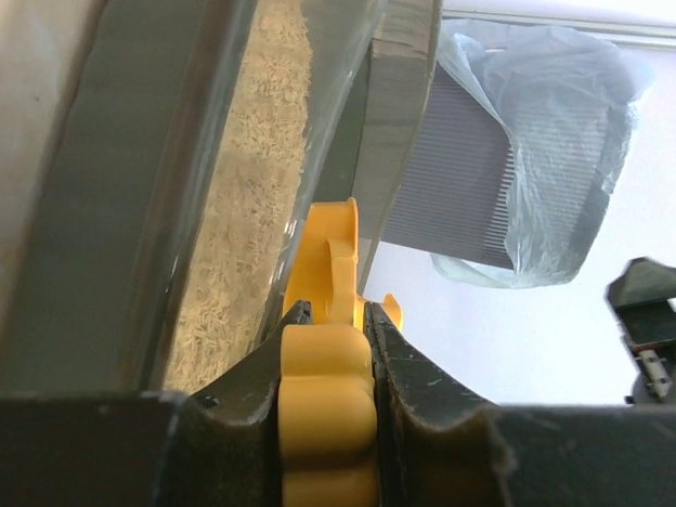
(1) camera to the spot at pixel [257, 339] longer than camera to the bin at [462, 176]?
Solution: No.
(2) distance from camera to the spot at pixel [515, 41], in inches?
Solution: 19.5 inches, roughly.
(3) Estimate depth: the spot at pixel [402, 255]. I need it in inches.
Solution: 36.6 inches.
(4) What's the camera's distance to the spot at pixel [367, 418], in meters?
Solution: 0.083 meters, roughly.
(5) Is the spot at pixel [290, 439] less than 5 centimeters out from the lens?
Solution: No.
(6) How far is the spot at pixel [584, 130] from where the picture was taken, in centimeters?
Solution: Roughly 43.1 centimeters from the viewpoint.
